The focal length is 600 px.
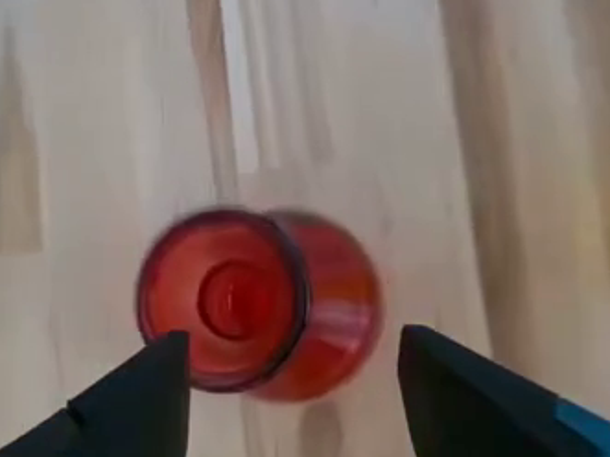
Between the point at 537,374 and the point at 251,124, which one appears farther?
the point at 251,124

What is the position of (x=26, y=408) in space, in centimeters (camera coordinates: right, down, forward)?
(-12.3, 8.0, 25.0)

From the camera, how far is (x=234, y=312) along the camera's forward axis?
0.472 ft

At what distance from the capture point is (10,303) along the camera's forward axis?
257 mm

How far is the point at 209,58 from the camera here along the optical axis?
0.256 m

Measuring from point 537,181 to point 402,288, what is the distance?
62 mm

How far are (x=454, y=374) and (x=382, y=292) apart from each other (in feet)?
0.483

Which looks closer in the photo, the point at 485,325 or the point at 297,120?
the point at 485,325

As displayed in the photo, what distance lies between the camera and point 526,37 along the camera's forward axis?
0.236 meters

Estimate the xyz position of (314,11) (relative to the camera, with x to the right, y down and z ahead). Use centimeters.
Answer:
(0.3, -8.9, 25.1)

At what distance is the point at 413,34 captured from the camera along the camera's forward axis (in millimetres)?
243

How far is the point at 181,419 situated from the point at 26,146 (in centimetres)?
21.7

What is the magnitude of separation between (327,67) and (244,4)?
47mm

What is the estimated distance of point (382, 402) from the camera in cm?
22.7

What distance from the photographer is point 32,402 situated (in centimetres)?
25.0

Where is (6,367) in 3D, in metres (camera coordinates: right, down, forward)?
(-0.134, 0.063, 0.254)

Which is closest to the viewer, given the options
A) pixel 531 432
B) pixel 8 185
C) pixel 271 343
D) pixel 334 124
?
pixel 531 432

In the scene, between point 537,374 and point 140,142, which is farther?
point 140,142

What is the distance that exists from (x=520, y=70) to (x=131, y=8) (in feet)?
0.543

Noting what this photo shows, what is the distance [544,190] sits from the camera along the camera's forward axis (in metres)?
0.228

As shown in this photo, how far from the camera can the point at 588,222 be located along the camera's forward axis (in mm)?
224

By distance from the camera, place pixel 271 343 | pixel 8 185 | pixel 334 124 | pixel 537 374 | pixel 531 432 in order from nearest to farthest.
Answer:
pixel 531 432 → pixel 271 343 → pixel 537 374 → pixel 334 124 → pixel 8 185
